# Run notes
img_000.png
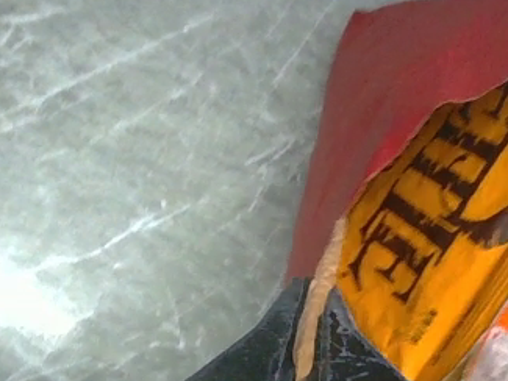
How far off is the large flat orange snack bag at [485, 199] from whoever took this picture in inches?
8.5 inches.
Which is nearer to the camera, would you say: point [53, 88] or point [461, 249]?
Point [461, 249].
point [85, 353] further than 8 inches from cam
Yes.
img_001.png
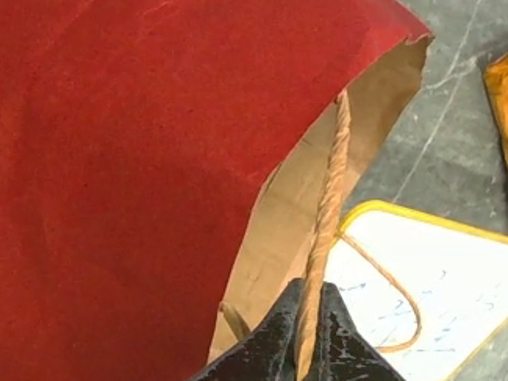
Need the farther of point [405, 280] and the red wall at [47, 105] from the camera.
Point [405, 280].
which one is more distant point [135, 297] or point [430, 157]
Point [430, 157].
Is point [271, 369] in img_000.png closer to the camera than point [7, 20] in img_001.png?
Yes.
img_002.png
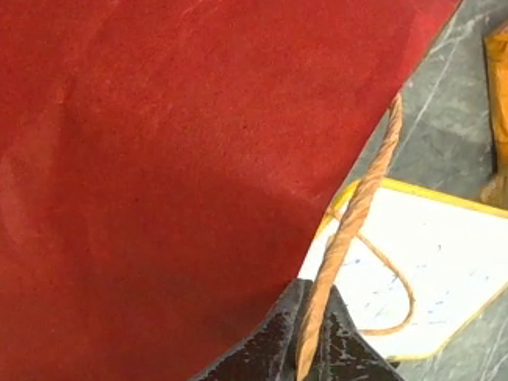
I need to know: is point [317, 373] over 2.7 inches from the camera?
Yes.
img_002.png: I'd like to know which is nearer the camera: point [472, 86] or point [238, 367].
Point [238, 367].
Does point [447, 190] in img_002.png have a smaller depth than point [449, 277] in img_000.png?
No.
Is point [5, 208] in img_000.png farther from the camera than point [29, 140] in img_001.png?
Yes.
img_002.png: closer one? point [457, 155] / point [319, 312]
Point [319, 312].
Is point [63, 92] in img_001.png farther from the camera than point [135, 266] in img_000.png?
No.
